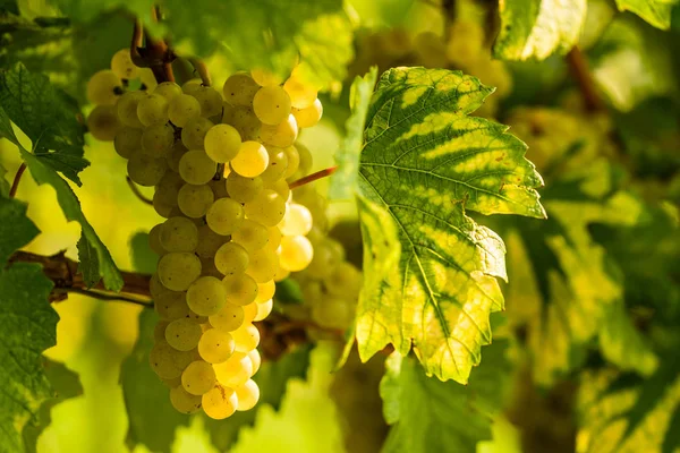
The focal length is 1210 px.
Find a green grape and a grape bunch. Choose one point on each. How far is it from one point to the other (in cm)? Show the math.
Green grape: at (178, 270), depth ≈ 47.1 cm
Grape bunch: at (217, 221), depth ≈ 47.0 cm
Gap in the image plane ≈ 2.4 cm
Depth gap = 47.1 - 47.0 = 0.1 cm
Distance = sqrt(gap in the image plane^2 + depth gap^2) = sqrt(2.4^2 + 0.1^2) = 2.4 cm
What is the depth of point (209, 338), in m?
0.474
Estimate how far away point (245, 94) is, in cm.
47.2
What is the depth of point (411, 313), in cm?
49.3
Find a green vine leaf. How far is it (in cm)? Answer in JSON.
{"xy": [434, 220], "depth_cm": 48.9}
